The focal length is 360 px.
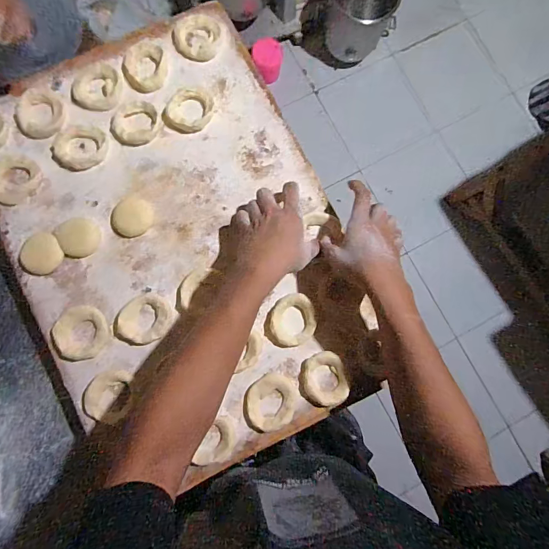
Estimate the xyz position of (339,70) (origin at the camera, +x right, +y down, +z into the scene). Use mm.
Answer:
(287, -892, 1562)

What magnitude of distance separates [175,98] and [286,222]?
26.5 cm

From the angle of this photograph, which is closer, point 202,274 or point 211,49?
point 202,274

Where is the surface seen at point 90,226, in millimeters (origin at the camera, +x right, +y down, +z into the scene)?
(-247, -64, 476)

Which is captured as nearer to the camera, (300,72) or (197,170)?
(197,170)

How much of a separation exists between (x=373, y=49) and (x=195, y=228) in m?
1.44

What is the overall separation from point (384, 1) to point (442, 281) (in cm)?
115.2

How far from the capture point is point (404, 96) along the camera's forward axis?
1.58 m

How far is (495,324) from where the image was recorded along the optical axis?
1494 mm

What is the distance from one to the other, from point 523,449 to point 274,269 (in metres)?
1.63

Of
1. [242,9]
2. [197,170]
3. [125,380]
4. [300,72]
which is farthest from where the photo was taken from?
[300,72]

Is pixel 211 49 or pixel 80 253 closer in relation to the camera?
pixel 80 253

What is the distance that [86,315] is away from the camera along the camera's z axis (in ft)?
1.50

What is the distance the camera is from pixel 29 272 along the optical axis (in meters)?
0.46

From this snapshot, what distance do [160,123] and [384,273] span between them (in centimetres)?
37.1

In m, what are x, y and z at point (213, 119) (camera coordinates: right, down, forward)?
(-0.087, -0.222, 0.508)

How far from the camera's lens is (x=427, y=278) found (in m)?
1.63

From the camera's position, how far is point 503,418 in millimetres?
1490

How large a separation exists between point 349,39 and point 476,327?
4.414 feet

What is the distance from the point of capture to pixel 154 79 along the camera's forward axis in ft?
1.68

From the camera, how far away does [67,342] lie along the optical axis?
1.463 ft

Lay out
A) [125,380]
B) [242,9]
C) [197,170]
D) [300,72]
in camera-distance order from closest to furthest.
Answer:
1. [125,380]
2. [197,170]
3. [242,9]
4. [300,72]

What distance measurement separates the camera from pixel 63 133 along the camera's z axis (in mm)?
489
